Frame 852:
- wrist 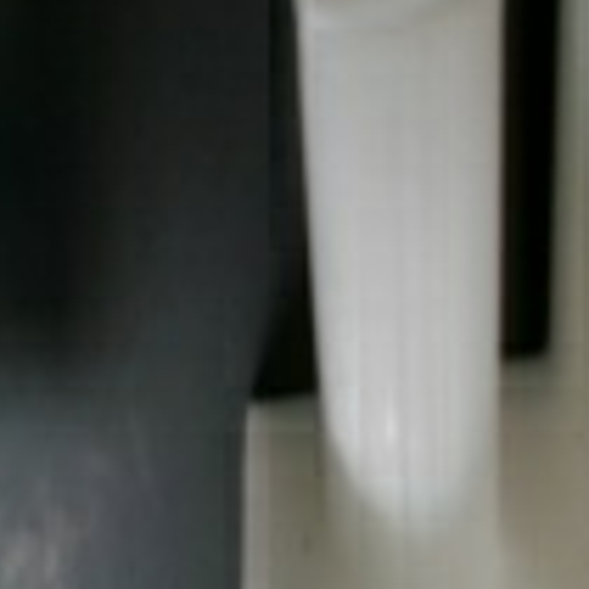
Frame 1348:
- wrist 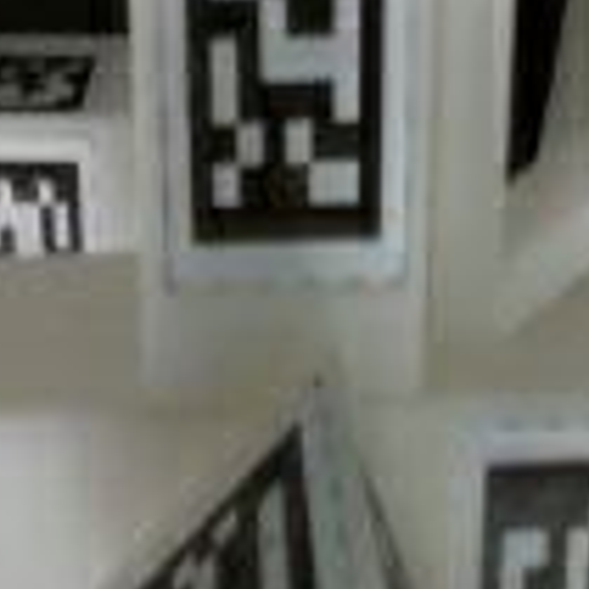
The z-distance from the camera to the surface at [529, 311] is 10.5 cm.
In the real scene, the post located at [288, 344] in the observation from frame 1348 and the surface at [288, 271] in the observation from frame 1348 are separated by 0.5 cm, point to point.
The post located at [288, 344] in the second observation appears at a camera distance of 9.6 cm.
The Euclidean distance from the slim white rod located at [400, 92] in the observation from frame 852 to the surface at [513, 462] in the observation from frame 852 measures 3.0 cm.
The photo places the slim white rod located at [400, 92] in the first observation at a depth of 6.5 cm.
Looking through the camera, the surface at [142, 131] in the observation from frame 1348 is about 9.1 cm away.
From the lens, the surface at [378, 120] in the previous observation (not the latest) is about 6.6 cm away.
